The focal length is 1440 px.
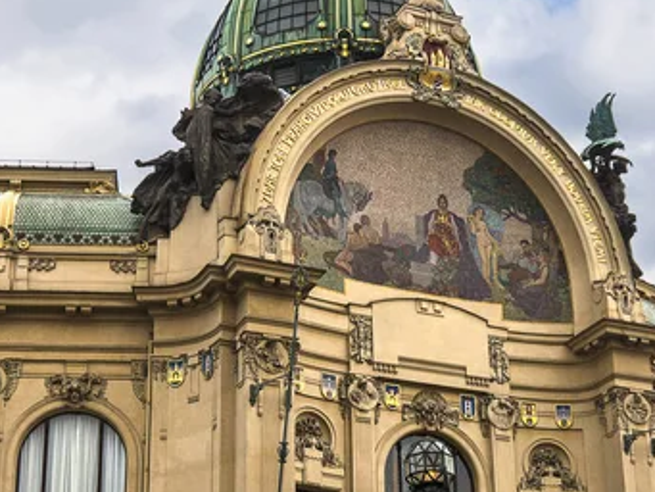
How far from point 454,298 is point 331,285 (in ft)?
10.4

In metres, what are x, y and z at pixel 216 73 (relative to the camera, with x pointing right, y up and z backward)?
(-3.33, 5.13, -43.44)

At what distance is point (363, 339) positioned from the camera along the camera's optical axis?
32009 mm

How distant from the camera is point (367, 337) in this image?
32.1m

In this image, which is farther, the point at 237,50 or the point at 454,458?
the point at 237,50

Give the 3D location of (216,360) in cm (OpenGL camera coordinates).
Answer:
(-232, -238, -2991)

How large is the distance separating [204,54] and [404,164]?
12.8m

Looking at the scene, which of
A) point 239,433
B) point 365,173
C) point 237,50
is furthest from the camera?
point 237,50

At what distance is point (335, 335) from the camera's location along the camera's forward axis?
3174 centimetres

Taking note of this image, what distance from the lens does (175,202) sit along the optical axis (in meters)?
32.3

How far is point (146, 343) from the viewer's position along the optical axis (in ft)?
102

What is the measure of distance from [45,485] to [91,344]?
3173 mm

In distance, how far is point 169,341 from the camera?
1213 inches

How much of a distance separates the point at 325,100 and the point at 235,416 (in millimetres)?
8111

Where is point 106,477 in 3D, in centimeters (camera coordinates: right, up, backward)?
(-468, -490, -3031)

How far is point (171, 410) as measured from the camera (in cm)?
3015

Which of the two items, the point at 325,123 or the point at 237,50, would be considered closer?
the point at 325,123

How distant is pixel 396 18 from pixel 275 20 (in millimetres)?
8704

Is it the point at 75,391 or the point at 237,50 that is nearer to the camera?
the point at 75,391

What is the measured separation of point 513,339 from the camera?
33.9 metres

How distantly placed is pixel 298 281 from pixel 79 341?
16.4ft

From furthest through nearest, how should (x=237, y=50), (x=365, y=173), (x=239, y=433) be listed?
(x=237, y=50), (x=365, y=173), (x=239, y=433)

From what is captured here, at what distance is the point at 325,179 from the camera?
33.6 meters
